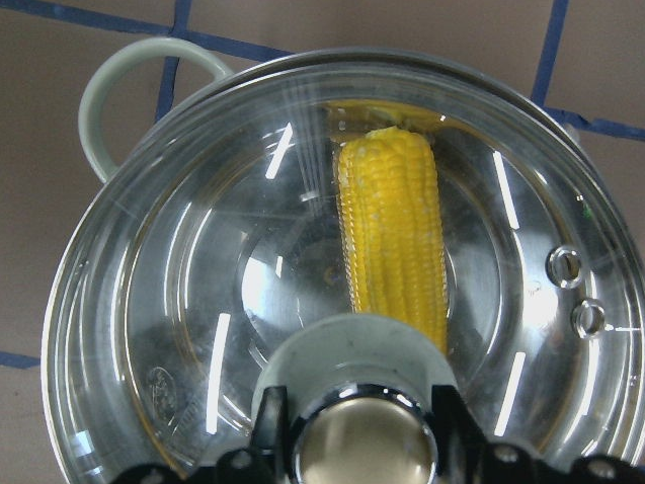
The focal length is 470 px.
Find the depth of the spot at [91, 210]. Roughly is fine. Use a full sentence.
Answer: The spot at [91, 210] appears at a camera distance of 18 centimetres.
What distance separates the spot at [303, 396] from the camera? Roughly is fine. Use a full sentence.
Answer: Measured from the camera, the spot at [303, 396] is 14 centimetres away.
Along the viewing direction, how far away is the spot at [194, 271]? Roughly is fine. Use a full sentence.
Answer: From the lens, the spot at [194, 271] is about 24 centimetres away.
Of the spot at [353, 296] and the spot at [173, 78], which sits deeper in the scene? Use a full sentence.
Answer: Measured from the camera, the farther of the spot at [353, 296] and the spot at [173, 78] is the spot at [173, 78].
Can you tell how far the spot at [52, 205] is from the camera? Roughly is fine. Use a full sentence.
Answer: The camera's distance to the spot at [52, 205] comes out to 32 centimetres.
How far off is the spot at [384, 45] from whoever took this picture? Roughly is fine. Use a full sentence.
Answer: The image puts the spot at [384, 45] at a depth of 31 centimetres.
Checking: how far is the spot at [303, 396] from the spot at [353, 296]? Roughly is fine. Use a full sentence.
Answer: The spot at [353, 296] lies at a distance from the spot at [303, 396] of about 11 centimetres.
